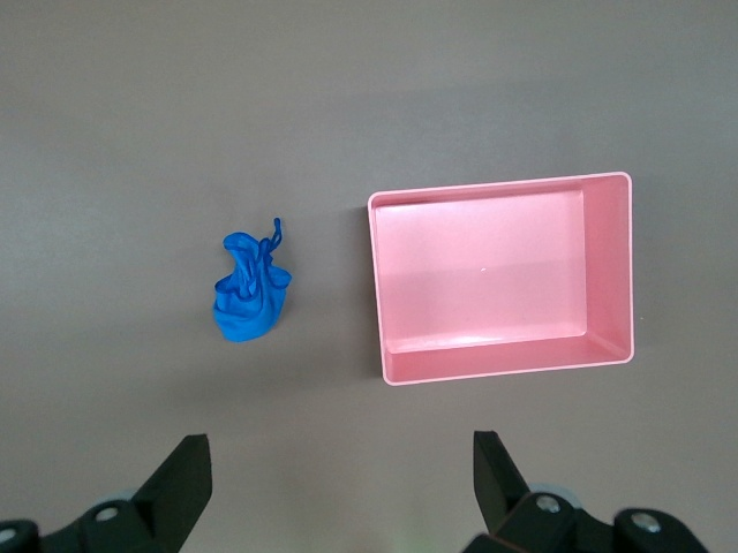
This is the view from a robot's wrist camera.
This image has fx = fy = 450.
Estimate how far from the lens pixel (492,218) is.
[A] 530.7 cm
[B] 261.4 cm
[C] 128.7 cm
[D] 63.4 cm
[D] 63.4 cm
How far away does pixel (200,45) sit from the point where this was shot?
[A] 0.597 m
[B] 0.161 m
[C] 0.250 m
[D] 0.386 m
[A] 0.597 m
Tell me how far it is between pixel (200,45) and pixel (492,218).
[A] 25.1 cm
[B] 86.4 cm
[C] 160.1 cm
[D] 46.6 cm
[D] 46.6 cm
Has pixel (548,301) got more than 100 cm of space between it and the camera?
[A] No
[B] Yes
[A] No
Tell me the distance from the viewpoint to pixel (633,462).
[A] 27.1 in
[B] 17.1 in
[A] 27.1 in
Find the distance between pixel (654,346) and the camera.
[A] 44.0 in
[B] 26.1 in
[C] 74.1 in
[B] 26.1 in
